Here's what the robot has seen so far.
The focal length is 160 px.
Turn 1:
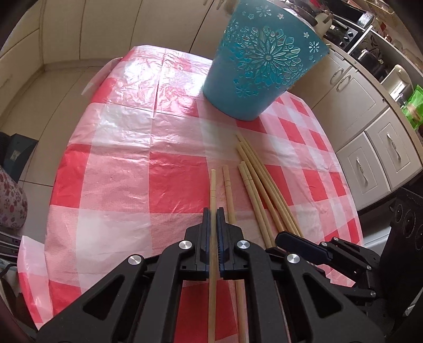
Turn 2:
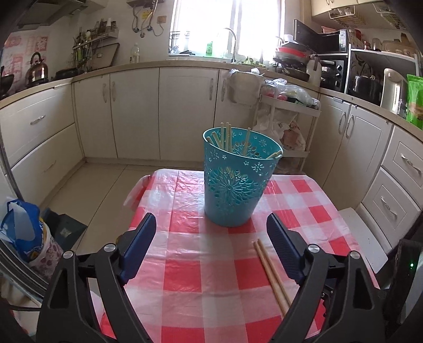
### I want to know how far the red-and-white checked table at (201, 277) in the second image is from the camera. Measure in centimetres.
Approximately 20.8 centimeters.

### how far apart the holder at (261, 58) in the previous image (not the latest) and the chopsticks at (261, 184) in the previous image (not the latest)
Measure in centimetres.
Estimated: 13.9 centimeters.

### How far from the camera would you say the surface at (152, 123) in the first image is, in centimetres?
That's 15.4 centimeters.

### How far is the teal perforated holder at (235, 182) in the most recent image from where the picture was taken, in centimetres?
23.4 centimeters, roughly.

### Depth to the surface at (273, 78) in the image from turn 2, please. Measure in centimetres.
85.2 centimeters from the camera.

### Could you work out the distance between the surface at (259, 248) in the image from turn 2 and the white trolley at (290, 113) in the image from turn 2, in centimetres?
Roughly 76.0 centimeters in a straight line.

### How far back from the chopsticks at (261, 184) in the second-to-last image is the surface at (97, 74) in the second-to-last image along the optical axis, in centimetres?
Looks like 8.0 centimeters.

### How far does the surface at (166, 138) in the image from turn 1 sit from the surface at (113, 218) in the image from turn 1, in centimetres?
9.0 centimeters

